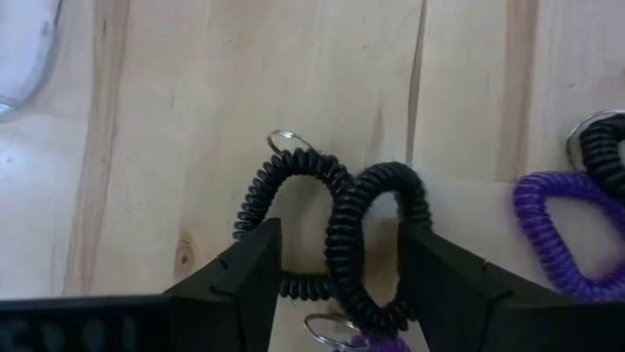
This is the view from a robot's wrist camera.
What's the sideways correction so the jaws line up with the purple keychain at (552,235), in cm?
right 7.5 cm

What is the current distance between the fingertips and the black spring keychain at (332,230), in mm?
4 mm

